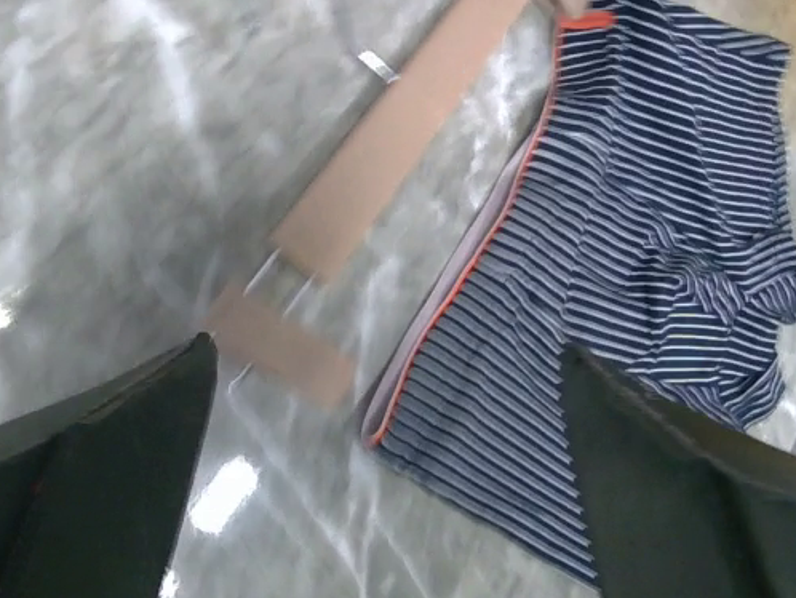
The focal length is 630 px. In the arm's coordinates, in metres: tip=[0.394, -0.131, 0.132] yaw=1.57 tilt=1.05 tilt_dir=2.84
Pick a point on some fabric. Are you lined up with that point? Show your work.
Fabric: pixel (643, 247)
Where the gripper would land if lowered straight down: (264, 350)
Gap right in the image ≈ 0.213 m
Gap up in the image ≈ 0.060 m
Image right, in the arm's axes = (cos(yaw), sin(yaw)) = (cos(1.57), sin(1.57)) = (0.001, 1.000)
Image up, in the arm's axes = (-sin(yaw), cos(yaw)) = (-1.000, 0.001)
Move = gap right · image right + gap up · image up = 0.213 · (0.001, 1.000) + 0.060 · (-1.000, 0.001) = (-0.060, 0.213) m
Goal = tip + move = (0.394, -0.131) + (-0.060, 0.213) = (0.334, 0.082) m
Distance to move = √((-0.060)² + 0.213²) = 0.221 m
Lined up (within 0.02 m)? 0.221 ≥ 0.02, so no
